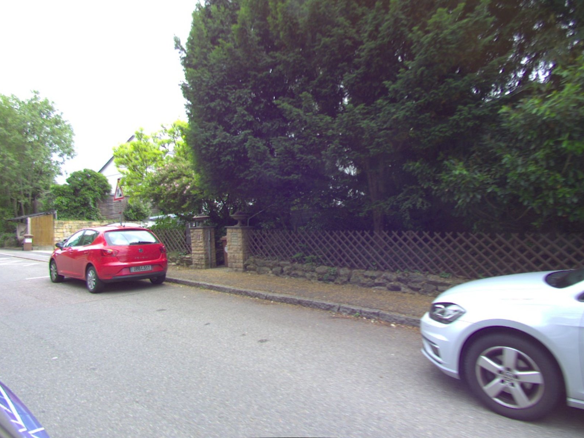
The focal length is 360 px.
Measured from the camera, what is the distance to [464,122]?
5579 mm

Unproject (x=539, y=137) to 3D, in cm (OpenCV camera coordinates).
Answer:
(358, -115, 522)

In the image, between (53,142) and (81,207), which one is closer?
(81,207)

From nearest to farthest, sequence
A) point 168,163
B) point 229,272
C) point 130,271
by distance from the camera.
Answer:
point 130,271
point 229,272
point 168,163

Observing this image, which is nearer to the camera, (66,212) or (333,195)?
(333,195)

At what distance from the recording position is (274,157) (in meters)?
7.56

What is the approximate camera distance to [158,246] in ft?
28.2

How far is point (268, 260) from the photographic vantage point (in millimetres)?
9061

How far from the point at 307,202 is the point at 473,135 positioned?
141 inches

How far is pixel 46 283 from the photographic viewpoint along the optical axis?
926 centimetres

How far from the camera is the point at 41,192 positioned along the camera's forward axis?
24227 millimetres

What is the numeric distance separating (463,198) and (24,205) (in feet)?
98.0

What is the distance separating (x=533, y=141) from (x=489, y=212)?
4.01 ft

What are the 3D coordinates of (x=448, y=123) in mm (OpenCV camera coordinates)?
(2417, -1424, 5591)

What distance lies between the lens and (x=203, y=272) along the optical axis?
32.7 feet

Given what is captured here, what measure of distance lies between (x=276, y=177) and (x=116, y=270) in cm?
389

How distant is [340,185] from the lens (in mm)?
8173

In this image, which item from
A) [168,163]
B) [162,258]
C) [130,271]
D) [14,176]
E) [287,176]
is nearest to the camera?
[287,176]

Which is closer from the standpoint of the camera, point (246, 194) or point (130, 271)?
point (130, 271)

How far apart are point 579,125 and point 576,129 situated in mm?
112

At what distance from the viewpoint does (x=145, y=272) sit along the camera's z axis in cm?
811

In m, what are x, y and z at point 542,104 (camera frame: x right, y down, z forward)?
(3.15, -1.39, 4.54)

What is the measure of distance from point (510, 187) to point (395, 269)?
2468 mm
